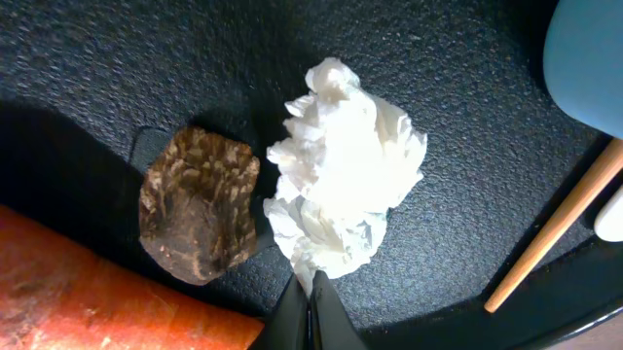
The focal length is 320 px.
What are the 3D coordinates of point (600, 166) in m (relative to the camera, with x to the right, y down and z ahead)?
(0.109, -0.003, 0.118)

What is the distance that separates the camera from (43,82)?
0.08 meters

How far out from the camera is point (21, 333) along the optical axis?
75mm

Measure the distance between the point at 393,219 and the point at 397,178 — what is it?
32 mm

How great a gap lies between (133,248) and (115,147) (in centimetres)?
3.5

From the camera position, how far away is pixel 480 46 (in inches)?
3.70

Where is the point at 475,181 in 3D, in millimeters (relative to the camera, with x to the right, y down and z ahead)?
(60, 2, 115)

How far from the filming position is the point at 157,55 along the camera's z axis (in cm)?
8.0

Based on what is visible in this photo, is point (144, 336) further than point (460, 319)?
No

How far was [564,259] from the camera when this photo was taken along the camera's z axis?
14.0 cm

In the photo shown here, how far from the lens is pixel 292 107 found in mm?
84

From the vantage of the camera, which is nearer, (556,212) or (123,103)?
(123,103)

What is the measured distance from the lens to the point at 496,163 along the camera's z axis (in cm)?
11.3

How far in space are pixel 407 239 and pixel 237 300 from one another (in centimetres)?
6.9

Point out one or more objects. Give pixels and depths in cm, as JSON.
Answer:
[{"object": "carrot", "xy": [89, 293], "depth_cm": 8.5}, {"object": "small white tissue wad", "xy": [341, 185], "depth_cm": 8.3}]

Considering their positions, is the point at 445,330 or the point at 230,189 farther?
the point at 445,330

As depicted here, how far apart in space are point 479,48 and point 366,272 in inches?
3.43

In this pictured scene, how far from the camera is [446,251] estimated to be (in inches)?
5.00
